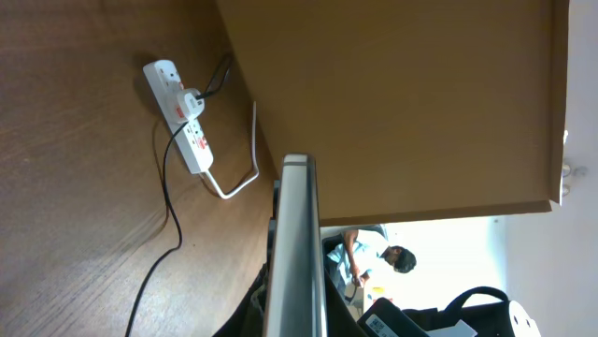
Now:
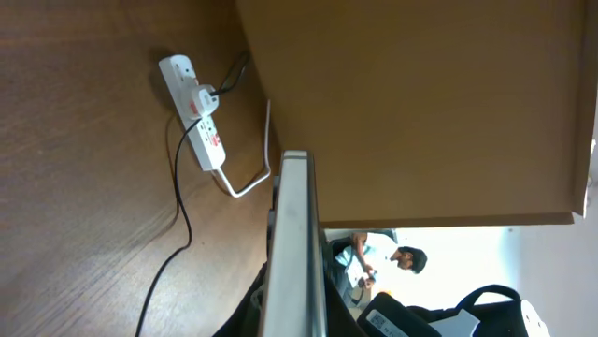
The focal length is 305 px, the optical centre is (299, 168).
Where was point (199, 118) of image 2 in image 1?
[186, 122]
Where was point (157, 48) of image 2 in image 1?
[141, 53]
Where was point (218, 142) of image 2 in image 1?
[205, 145]
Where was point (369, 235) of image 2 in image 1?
[360, 232]
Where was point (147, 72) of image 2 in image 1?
[131, 78]
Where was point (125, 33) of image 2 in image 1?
[108, 39]
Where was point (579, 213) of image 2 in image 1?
[556, 201]
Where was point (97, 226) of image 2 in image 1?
[87, 231]
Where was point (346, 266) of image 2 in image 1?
[338, 263]
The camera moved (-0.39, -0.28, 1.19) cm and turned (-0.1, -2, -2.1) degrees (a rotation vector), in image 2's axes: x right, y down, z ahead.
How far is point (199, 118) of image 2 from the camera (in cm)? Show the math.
Same point in image 1: (186, 122)
Lens distortion: small
Without the rotation = (186, 122) rotated by (0.1, 2, 2.1) degrees = (200, 118)
Parallax in x = 200 - 199 = 1 px, too small to triangulate
Depth by eye ≈ 52.5 cm
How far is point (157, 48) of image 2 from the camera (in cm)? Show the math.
Same point in image 1: (141, 53)
Lens distortion: small
Without the rotation = (141, 53) rotated by (0.1, 2, 2.1) degrees = (158, 49)
Parallax in x = 158 - 157 = 1 px, too small to triangulate
Depth by eye ≈ 49.5 cm
